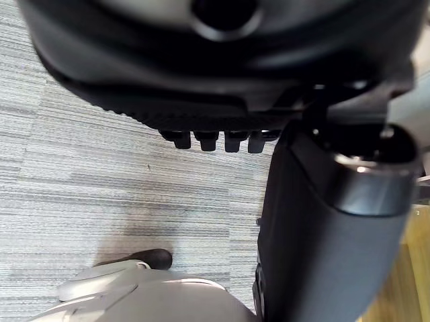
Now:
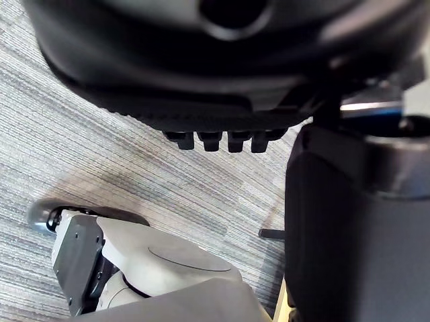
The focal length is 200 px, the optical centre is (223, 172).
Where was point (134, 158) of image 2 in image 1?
[140, 211]
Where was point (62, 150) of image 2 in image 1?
[92, 228]
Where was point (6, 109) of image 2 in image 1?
[46, 219]
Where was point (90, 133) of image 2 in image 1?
[104, 208]
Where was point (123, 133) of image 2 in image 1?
[125, 198]
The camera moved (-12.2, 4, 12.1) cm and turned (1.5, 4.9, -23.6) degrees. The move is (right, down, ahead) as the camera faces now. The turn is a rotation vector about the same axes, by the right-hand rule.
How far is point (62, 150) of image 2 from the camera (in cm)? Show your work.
Match in image 1: (92, 228)
Lens distortion: small
Corrected for the turn = (92, 228) rotated by (-1.5, -4.9, 23.6) degrees = (52, 172)
Shift in y = 172 - 150 = 22 px
Pixels from centre = 172 - 172 = 0 px
Depth = (focal length · move down - pixels from centre · move ahead) / shift = (200 · 4 - 0 · 12.1) / 22 = (800 - 0) / 22 = 800 / 22 = 36.4 cm
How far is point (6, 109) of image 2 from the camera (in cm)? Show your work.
Match in image 1: (46, 219)
Lens distortion: too large to triangulate
Depth by eye ≈ 32.3 cm
